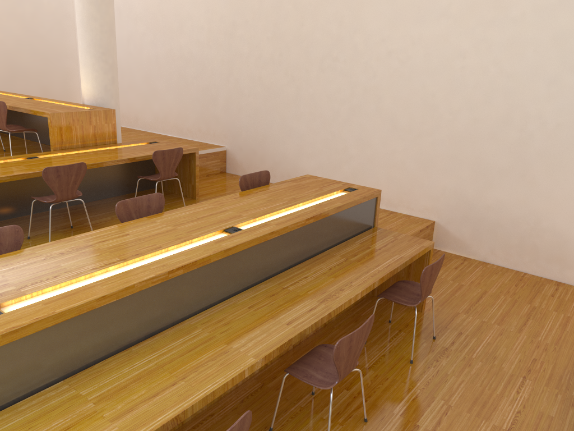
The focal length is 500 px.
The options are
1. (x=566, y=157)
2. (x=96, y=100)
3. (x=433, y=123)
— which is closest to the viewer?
(x=566, y=157)

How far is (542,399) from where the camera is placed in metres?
3.06

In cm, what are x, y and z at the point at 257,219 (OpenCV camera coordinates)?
(-20, 3, 329)

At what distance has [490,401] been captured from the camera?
3.02m

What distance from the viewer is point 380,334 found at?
3715 millimetres

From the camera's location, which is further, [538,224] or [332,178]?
[332,178]

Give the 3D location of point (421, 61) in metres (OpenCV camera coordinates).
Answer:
(1.39, -1.59, 5.15)

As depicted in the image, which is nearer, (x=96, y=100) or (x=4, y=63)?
(x=96, y=100)

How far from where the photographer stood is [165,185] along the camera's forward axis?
6082 millimetres

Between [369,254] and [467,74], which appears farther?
[467,74]

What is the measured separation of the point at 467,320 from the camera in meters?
3.97

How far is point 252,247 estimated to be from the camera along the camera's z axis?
2946 millimetres

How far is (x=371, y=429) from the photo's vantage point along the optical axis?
2.75 meters

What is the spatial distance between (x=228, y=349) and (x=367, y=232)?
6.60ft

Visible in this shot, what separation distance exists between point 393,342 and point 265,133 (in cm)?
376

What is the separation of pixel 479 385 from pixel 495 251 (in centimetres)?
226

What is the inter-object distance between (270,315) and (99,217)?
9.84ft

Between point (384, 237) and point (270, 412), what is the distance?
1.71 m

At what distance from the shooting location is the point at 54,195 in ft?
14.4

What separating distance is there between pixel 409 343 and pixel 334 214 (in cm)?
108

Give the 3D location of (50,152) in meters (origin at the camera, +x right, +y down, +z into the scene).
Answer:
(-2.37, -0.63, 4.99)

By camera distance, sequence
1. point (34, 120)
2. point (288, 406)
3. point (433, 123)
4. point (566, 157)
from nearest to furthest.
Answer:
point (288, 406)
point (566, 157)
point (433, 123)
point (34, 120)

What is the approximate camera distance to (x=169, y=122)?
25.4ft
